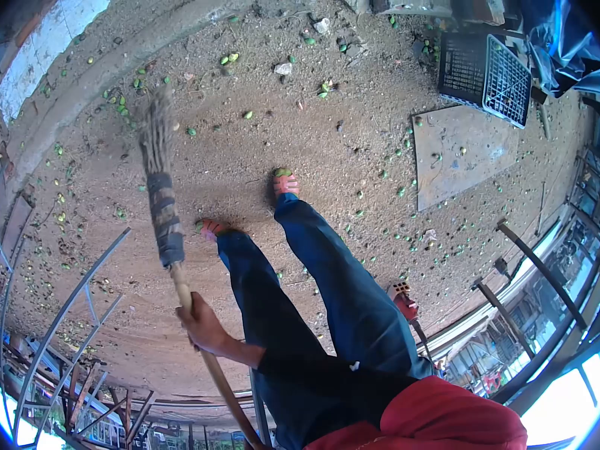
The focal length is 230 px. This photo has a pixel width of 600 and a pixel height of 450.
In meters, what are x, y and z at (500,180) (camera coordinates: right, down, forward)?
(1.492, -0.332, 1.199)

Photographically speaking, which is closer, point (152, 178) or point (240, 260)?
point (152, 178)

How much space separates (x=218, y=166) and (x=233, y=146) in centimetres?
9.6

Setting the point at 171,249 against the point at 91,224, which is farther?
the point at 91,224

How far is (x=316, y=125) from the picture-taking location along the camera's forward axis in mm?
814

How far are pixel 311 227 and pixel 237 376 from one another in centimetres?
217.4

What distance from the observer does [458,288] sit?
6.262 feet

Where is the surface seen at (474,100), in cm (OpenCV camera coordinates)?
(69.2, -49.0, 60.9)

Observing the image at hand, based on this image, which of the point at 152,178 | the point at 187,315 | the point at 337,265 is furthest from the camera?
the point at 337,265

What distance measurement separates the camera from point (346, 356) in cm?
44.6

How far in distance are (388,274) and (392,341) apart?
107.4cm

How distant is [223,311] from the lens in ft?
4.232

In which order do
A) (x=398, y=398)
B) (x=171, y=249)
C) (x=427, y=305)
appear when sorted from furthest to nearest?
(x=427, y=305), (x=171, y=249), (x=398, y=398)

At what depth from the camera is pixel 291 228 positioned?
2.540 feet

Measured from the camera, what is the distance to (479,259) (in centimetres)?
169.6

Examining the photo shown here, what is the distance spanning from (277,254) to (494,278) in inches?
120.82

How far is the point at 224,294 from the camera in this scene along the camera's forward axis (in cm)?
119.6

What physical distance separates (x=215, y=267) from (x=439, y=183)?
1.254 metres

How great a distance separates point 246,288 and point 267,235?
1.217 ft

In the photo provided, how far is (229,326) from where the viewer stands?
1.411 meters

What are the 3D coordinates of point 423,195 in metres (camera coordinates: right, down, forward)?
(0.651, -0.157, 1.084)

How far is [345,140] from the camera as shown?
87.1 cm

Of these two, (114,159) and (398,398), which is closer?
(398,398)
